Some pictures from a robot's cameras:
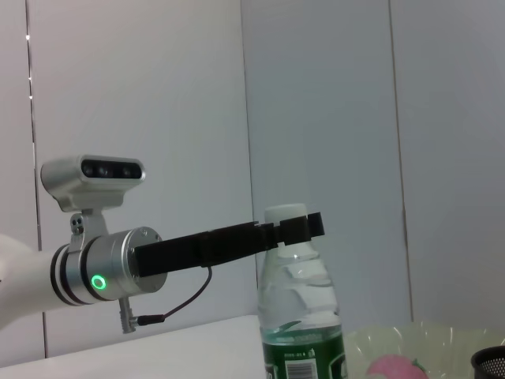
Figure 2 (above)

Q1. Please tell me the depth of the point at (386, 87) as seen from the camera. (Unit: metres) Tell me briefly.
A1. It's roughly 0.678 meters from the lens.

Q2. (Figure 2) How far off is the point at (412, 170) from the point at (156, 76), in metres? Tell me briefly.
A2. Roughly 0.510 meters.

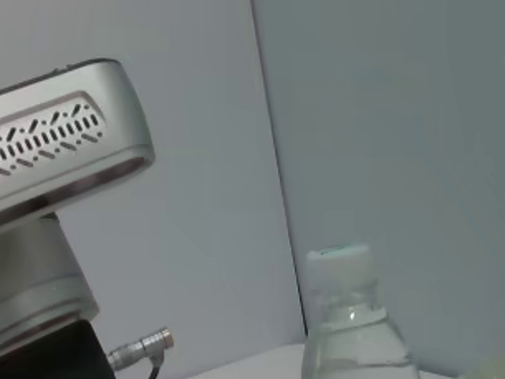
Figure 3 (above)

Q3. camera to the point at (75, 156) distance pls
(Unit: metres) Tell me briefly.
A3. Maybe 0.406 meters.

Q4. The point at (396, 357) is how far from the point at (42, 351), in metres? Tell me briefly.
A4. About 0.163 meters apart.

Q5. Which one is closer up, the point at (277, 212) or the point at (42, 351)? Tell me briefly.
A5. The point at (42, 351) is the nearer one.

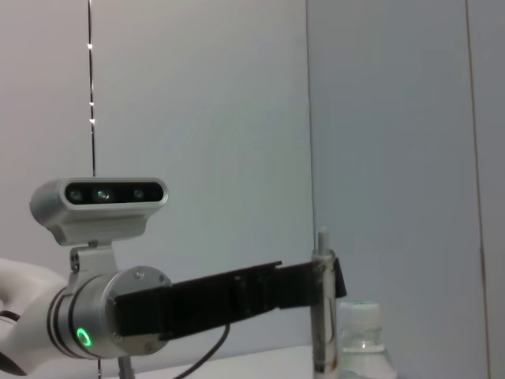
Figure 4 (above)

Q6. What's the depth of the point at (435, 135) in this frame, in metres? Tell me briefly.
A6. Approximately 0.642 meters.

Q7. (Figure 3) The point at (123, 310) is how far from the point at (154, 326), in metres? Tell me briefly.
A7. The distance is about 0.036 meters.

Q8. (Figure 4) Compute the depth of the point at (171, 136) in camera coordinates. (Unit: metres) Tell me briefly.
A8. Looks like 0.838 meters.

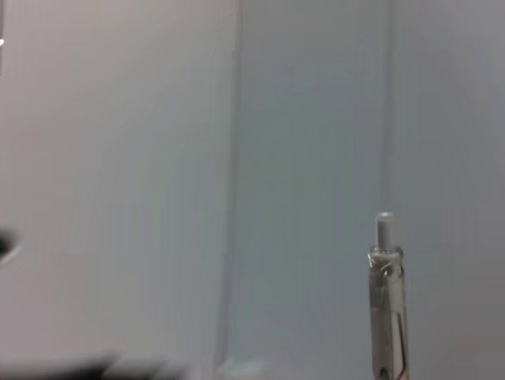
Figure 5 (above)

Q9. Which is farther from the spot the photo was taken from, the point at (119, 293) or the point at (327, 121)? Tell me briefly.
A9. The more distant is the point at (119, 293).

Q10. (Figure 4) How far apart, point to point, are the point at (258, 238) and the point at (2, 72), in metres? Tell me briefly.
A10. They're about 0.501 meters apart.

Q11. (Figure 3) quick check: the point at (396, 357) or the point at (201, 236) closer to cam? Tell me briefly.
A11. The nearer one is the point at (396, 357).

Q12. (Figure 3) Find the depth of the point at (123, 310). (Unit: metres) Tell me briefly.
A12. Roughly 0.971 meters.

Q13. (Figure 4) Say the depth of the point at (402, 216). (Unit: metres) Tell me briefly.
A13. Roughly 0.704 meters.

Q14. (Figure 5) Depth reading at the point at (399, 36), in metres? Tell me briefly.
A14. Its depth is about 0.580 meters.

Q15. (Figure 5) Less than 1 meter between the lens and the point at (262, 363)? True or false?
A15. true

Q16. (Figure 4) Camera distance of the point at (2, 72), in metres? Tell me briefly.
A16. The point at (2, 72) sits about 0.738 meters away.

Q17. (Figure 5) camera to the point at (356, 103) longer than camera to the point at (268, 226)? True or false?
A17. false

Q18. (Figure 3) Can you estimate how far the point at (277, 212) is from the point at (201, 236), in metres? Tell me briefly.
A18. Close to 0.089 meters.

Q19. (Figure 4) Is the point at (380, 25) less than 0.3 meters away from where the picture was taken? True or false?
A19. false

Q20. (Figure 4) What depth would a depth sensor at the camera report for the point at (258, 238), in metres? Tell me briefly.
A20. I'd estimate 0.893 meters.

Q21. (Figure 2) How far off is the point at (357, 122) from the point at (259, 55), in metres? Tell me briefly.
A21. The distance is about 0.317 meters.

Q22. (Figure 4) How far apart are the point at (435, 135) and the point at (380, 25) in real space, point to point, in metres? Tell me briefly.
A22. I'd say 0.217 meters.

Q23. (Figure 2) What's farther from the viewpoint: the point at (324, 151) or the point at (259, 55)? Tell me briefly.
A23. The farther one is the point at (259, 55).

